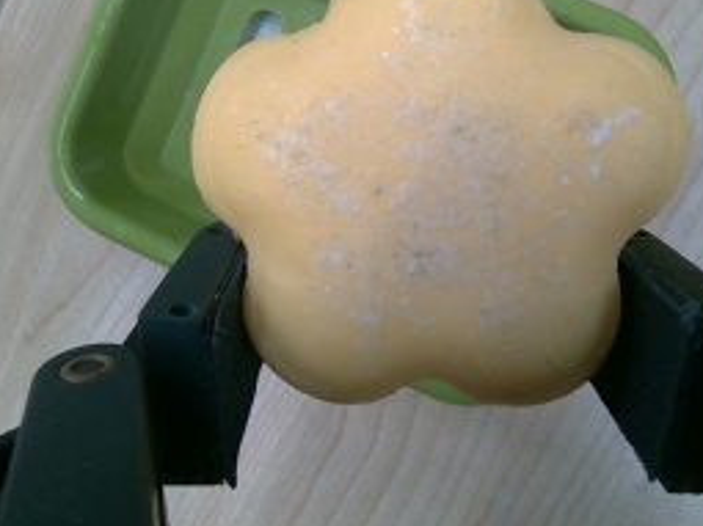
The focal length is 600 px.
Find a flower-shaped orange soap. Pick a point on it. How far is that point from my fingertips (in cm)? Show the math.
Where the fingertips would meet: pixel (412, 261), depth ≈ 11.2 cm
Flower-shaped orange soap: pixel (442, 141), depth ≈ 6.4 cm
Forward = object depth - fingertip depth = 6.4 - 11.2 = -4.8 cm
Right of the fingertips ≈ -0.1 cm
Down from the fingertips ≈ -1.4 cm
Distance = √(forward² + right² + down²) = √((-4.8)² + (-0.1)² + (-1.4)²) = 5.0 cm
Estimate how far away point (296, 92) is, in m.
0.06
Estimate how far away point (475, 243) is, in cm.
6.6
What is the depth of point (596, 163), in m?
0.06
